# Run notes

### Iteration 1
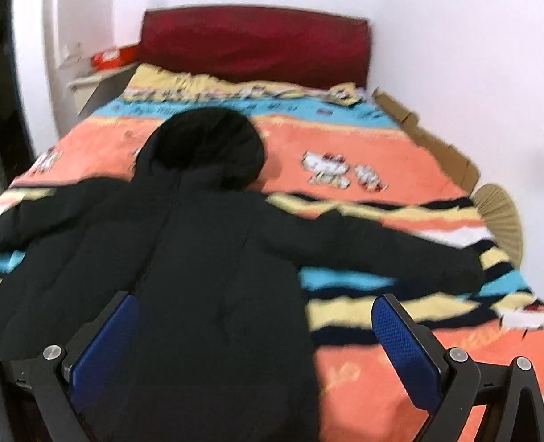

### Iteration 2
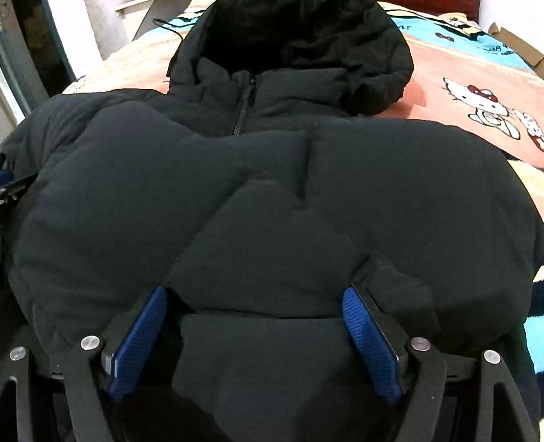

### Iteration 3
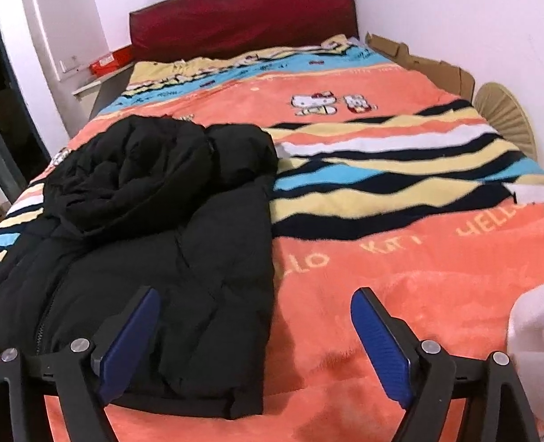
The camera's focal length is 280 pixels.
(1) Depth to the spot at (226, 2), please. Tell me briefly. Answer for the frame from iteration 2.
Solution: About 25.9cm from the camera.
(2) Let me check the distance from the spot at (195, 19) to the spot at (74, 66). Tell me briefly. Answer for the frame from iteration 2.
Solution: Looks like 67.4cm.
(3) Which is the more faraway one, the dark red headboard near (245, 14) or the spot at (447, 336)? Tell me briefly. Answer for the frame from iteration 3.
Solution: The dark red headboard near (245, 14) is further.
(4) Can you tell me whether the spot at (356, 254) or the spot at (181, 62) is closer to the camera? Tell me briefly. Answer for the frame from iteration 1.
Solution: The spot at (356, 254), by the look of it.
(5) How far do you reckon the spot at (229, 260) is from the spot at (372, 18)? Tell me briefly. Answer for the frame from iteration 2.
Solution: Close to 37.3cm.
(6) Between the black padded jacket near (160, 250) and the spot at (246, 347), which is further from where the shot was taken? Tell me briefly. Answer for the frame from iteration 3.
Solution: That would be the black padded jacket near (160, 250).
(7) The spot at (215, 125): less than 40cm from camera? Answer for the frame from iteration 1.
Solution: no
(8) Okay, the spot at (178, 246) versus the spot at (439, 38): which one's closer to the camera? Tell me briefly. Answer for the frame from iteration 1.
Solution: the spot at (178, 246)
